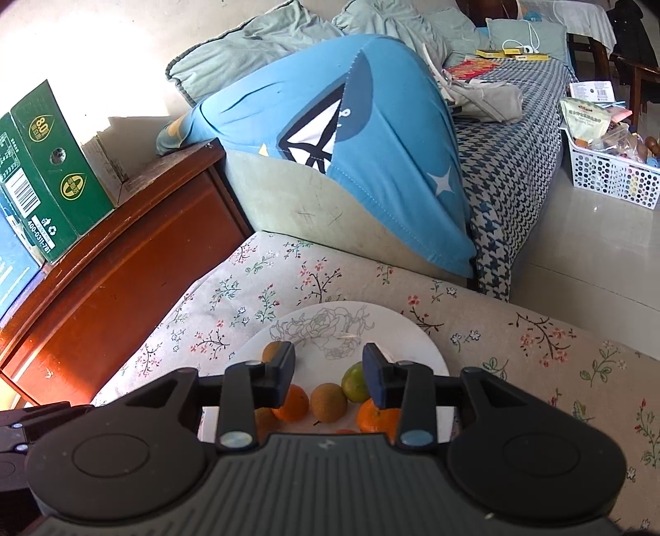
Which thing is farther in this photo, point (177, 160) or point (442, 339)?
point (177, 160)

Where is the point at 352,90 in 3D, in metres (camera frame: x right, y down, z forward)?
(0.019, -0.135, 0.192)

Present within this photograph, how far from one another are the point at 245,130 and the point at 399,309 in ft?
0.82

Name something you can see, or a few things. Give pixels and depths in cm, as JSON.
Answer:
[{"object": "plate", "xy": [416, 343], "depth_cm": 22.0}]

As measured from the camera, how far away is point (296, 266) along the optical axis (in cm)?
35.8

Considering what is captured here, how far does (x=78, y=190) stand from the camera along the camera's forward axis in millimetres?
256

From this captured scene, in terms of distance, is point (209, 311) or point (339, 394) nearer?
point (339, 394)

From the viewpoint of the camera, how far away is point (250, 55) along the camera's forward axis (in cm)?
53.8

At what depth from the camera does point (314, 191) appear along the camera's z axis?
0.30 metres

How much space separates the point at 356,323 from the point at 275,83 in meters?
0.23

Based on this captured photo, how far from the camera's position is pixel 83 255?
0.28 metres

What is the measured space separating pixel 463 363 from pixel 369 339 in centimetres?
7.9

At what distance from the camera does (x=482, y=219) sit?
0.29 meters

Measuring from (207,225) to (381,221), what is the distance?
0.27 metres

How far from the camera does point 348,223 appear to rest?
0.30m

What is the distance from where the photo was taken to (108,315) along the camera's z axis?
0.34 meters

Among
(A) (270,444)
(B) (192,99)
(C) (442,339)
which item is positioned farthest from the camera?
(B) (192,99)

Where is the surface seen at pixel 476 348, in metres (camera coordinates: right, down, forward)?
(0.114, 0.054, 0.208)
